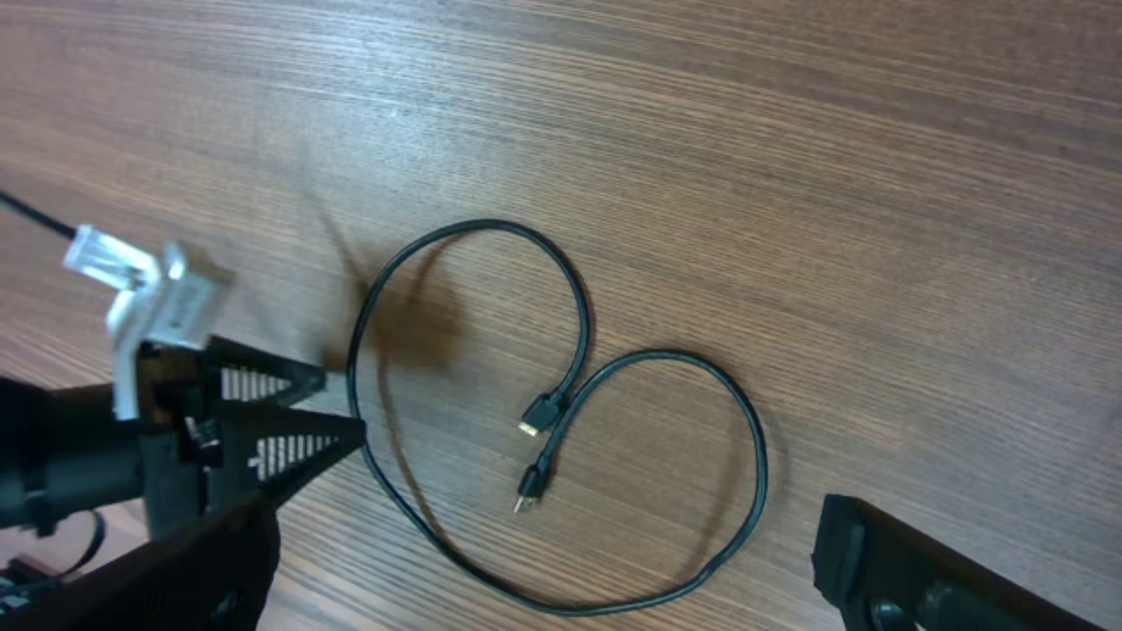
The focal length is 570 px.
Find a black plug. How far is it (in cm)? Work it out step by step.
Position in the image: (544, 412)
Edges: (525, 431), (562, 394)
Size in pixels = √((562 - 525)² + (431 - 394)²) = 52 px
True size ≈ 3.2 cm
Depth = focal length · true size / size in pixels = 570 · 3.2 / 52 = 35.1 cm
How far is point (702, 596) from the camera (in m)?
0.329
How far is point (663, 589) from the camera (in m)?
0.335
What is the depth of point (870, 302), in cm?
27.7
